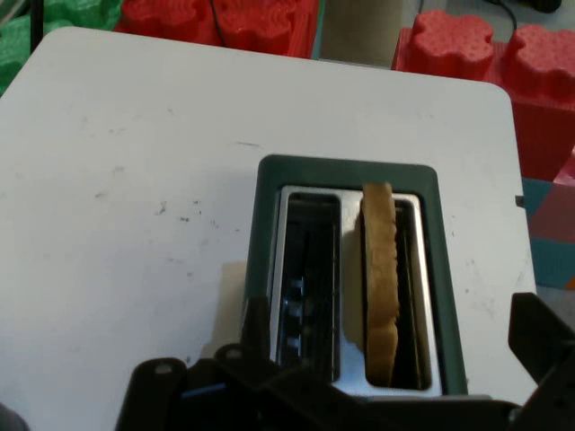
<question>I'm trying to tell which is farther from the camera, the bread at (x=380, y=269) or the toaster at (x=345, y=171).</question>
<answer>The toaster</answer>
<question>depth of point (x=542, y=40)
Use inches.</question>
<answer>34.0 in</answer>
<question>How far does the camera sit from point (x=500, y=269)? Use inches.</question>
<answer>20.7 in</answer>
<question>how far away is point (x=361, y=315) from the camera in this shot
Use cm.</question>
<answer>30.7 cm</answer>
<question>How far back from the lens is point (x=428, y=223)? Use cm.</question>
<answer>35.2 cm</answer>
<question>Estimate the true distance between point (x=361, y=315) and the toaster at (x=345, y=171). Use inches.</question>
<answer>4.3 in</answer>
